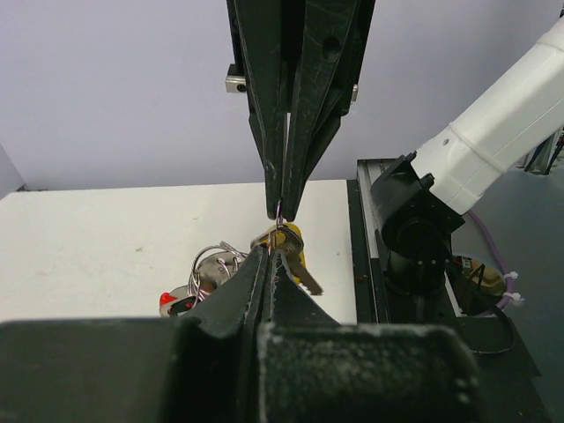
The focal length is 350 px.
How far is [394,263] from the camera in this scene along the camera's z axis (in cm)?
38.7

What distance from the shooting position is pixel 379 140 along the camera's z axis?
0.628 m

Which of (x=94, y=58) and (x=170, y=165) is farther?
(x=170, y=165)

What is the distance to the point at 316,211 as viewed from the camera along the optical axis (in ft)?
1.823

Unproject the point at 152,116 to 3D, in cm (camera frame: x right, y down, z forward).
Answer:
(-24.2, -18.6, 65.0)

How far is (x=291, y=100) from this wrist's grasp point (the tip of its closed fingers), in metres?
0.073

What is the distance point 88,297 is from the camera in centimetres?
45.6

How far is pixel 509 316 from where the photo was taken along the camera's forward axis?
0.366 meters

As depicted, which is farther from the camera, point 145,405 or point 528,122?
point 528,122

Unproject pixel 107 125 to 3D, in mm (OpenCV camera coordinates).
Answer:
(-338, -175, 671)

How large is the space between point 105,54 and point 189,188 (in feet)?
0.882

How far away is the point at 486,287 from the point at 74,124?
2.467 ft

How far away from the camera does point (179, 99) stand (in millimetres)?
625

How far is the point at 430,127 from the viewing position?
0.602m

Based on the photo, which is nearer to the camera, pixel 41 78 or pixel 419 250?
pixel 419 250

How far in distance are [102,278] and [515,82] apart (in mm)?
521

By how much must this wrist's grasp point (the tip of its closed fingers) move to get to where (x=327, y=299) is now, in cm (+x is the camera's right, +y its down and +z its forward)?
(6.1, 8.2, 26.2)

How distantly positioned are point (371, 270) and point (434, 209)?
0.150 meters

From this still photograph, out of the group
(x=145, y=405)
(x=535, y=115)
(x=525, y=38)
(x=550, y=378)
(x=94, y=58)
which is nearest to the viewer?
(x=145, y=405)

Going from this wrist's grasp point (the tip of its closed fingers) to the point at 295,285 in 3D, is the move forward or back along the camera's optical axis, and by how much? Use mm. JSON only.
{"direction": "back", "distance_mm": 50}

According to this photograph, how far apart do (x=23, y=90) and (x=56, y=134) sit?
0.093 metres

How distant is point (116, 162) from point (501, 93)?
2.242 ft

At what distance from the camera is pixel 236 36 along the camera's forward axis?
180 mm

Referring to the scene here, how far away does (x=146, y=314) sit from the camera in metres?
0.423

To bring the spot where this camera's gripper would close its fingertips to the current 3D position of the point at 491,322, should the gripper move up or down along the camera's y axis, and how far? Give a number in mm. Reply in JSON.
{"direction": "down", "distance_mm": 96}

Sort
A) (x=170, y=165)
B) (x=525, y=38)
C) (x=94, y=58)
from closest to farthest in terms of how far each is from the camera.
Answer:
(x=525, y=38) → (x=94, y=58) → (x=170, y=165)

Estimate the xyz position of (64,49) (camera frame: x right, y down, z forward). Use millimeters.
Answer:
(-374, -288, 595)
